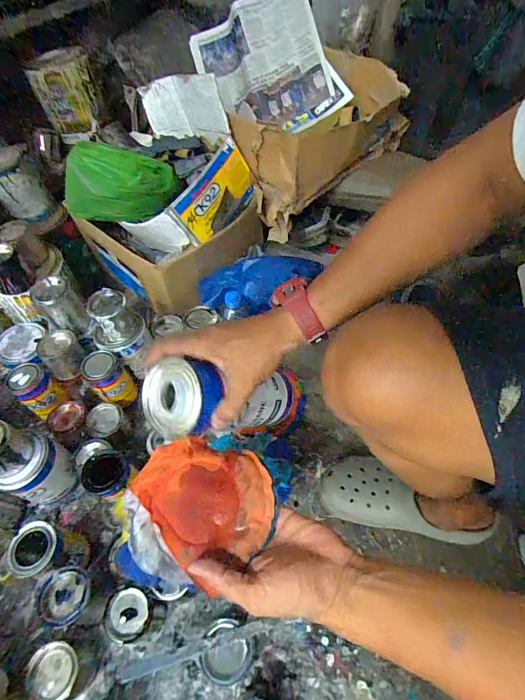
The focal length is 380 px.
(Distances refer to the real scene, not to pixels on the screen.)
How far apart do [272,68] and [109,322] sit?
70.8 cm

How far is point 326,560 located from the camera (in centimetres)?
32.2

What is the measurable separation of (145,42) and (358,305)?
1.05 m

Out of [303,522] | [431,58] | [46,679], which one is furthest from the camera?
[431,58]

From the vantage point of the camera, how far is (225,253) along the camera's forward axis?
895mm

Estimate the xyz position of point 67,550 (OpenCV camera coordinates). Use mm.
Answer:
(-317, 326, 614)

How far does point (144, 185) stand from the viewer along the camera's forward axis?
739 millimetres

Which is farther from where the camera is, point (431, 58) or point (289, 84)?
point (289, 84)

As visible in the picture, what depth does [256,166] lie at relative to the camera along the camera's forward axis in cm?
82.5

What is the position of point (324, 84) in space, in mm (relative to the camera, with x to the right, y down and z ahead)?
(140, -600, 854)

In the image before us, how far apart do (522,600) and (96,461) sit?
1.893ft

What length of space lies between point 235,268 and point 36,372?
0.45m

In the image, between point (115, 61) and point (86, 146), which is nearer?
point (86, 146)

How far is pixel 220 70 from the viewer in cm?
92.8

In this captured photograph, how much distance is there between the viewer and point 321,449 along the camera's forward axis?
75.3cm

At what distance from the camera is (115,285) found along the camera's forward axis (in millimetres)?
962

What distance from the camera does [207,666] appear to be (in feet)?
1.66

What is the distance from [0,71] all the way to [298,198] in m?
0.79

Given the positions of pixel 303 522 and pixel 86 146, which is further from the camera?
pixel 86 146

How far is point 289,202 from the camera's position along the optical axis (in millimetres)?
818

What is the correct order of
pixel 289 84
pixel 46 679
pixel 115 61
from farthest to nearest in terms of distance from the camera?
pixel 115 61 > pixel 289 84 > pixel 46 679

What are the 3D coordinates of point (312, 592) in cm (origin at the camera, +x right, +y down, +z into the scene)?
(4.0, 19.4, 30.1)

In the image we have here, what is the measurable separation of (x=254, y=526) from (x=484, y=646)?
19.2cm
